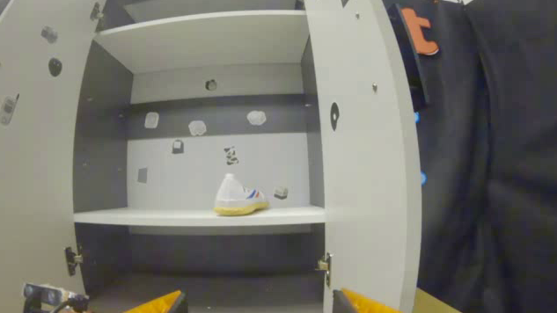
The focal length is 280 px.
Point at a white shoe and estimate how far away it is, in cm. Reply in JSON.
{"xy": [241, 200], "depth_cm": 47.2}
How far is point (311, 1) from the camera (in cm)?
42.0
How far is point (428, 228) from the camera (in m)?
0.90
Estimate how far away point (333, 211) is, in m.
0.40
